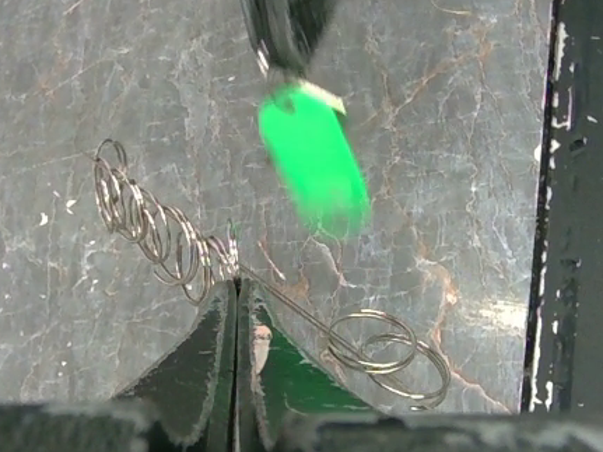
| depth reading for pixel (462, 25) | 44.1cm. |
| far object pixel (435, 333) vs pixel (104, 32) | Pixel (104, 32). |
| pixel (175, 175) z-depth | 44.5cm. |
